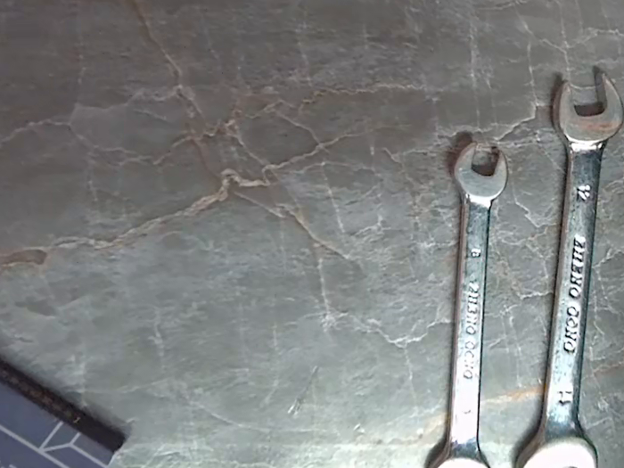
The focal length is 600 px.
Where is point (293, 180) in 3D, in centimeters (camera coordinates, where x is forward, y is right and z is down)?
(21.0, -0.4, -1.7)

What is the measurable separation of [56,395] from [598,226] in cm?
18.1

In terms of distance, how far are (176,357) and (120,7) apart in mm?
103

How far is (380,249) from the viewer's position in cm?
21.1

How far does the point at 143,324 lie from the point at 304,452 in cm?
6.3

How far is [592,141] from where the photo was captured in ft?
0.645

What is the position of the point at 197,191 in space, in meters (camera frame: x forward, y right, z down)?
(0.213, -0.033, -0.014)

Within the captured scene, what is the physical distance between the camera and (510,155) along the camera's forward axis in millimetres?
205

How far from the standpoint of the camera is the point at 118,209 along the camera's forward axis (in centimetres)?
21.4

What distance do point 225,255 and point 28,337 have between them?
0.058 meters

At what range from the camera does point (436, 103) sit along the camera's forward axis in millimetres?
205

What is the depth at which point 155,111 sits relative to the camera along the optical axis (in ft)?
0.693

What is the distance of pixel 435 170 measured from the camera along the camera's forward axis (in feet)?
0.680

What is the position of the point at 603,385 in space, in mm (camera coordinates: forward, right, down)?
(210, 108, 55)

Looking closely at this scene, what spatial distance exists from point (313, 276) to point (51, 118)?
0.088 meters

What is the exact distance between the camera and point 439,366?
0.213 meters

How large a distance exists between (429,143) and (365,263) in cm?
4.4

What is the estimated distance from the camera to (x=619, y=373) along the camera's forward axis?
0.687 feet
